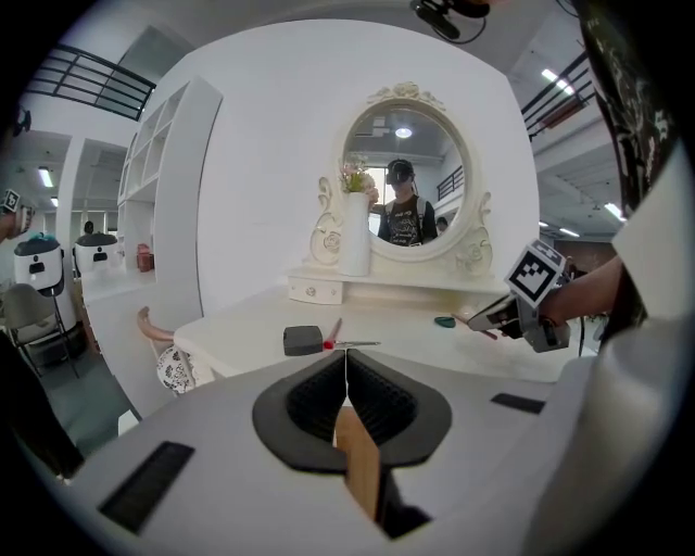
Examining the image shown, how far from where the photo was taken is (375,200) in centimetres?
54.1

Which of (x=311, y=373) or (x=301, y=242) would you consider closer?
(x=311, y=373)

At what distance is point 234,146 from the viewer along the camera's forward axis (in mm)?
593

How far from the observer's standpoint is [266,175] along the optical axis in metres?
0.583

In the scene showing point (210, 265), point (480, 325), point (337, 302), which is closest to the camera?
point (480, 325)

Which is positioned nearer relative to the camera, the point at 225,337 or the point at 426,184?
the point at 225,337

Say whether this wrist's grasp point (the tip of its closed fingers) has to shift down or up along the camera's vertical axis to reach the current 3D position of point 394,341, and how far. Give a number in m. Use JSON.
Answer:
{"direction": "down", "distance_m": 0.080}

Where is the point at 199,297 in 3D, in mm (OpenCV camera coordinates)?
(-845, 134, 757)

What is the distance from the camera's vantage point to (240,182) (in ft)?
2.015

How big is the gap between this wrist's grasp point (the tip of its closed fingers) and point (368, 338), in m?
0.221

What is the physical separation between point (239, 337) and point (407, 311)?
0.431m

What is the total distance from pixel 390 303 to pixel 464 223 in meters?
0.382

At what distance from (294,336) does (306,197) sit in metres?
0.494

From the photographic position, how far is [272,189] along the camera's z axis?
1.926 feet

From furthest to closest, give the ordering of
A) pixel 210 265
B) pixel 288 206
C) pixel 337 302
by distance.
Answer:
pixel 210 265 > pixel 288 206 > pixel 337 302

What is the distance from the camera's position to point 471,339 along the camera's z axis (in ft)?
0.982

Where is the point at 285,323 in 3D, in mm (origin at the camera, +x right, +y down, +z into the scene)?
(-137, 112, 350)

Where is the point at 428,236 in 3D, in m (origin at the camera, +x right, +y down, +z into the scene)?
(0.293, -0.134, 0.536)

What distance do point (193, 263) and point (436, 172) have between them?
1.231 meters

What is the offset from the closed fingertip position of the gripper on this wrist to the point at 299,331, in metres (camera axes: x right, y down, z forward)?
(-0.092, 0.051, 0.171)

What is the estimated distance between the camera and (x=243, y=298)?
0.700 m

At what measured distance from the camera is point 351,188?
1.422ft

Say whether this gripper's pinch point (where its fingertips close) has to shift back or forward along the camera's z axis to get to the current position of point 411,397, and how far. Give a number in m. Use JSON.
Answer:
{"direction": "back", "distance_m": 0.056}

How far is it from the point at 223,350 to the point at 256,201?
1.985ft

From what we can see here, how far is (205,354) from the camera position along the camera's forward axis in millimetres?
208

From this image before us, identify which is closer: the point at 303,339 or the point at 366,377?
the point at 366,377

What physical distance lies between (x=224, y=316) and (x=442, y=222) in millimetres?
727
